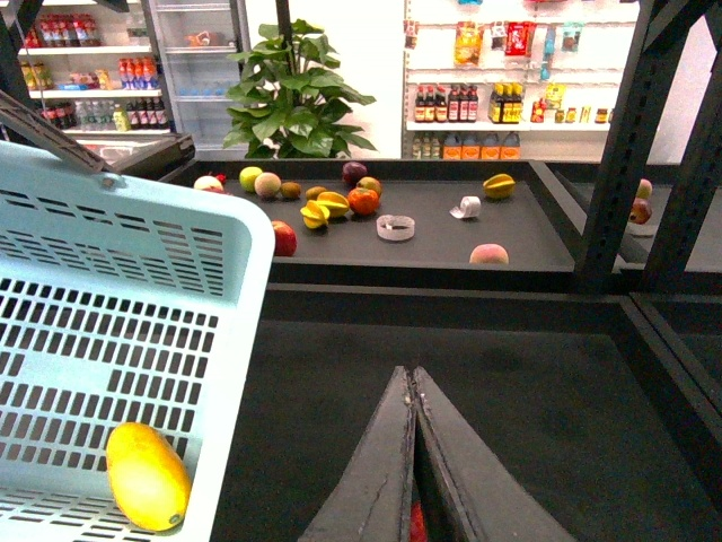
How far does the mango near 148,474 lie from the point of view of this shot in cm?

~36.5cm

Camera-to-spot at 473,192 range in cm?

~139.2cm

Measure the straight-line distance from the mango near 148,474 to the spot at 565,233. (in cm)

~100.0cm

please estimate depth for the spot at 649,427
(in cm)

~61.6cm

